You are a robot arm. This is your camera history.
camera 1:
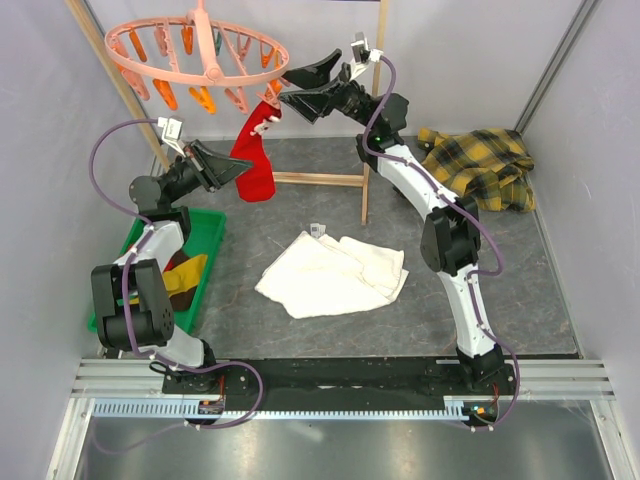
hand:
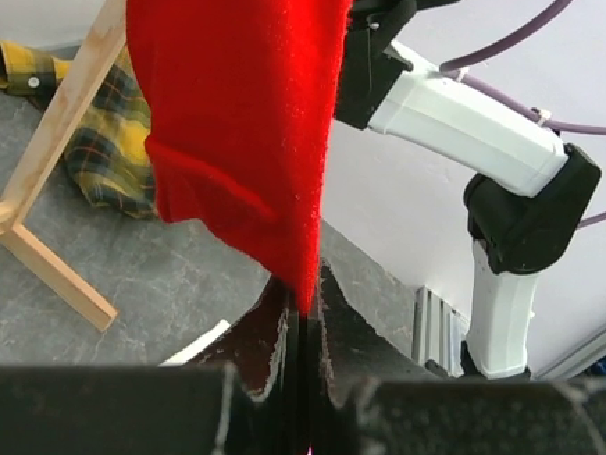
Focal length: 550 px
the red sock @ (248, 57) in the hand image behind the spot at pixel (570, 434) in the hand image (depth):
80 millimetres.
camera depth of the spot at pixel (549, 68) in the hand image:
793 millimetres.
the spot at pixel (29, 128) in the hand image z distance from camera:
646 millimetres.
